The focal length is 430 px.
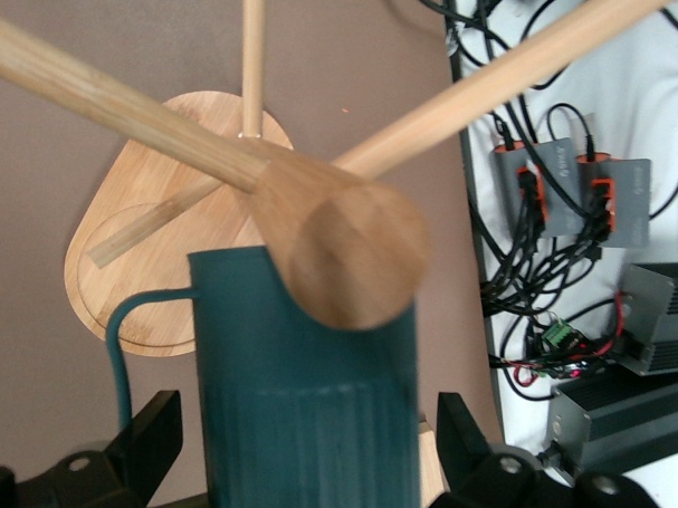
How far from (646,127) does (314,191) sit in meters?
0.52

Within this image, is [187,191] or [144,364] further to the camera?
[144,364]

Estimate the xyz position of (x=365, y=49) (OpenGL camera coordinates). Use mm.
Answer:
(21, 160, -338)

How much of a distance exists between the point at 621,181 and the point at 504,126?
129mm

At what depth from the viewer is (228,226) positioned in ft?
1.11

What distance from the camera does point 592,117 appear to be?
43.2 cm

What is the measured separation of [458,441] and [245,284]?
0.08 metres

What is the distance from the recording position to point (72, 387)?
0.35 metres

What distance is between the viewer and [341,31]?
32.9cm

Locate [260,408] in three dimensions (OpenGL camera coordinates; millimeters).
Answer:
(-19, -37, -103)

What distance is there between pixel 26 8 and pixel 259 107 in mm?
191

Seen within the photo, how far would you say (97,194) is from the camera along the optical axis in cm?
30.5

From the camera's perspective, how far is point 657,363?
487mm

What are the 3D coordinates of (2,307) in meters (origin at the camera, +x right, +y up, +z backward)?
(-0.248, -0.040, -0.314)

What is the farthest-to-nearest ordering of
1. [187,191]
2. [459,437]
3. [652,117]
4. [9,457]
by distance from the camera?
1. [652,117]
2. [9,457]
3. [187,191]
4. [459,437]

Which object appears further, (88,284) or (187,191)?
(88,284)

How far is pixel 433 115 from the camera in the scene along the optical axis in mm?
96

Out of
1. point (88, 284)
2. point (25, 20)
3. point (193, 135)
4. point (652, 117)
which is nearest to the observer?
point (193, 135)

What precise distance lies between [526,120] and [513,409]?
339mm

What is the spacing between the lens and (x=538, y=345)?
49.6 cm

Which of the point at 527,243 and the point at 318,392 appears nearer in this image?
the point at 318,392

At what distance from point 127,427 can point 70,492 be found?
0.100 feet

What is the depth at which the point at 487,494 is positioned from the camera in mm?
92
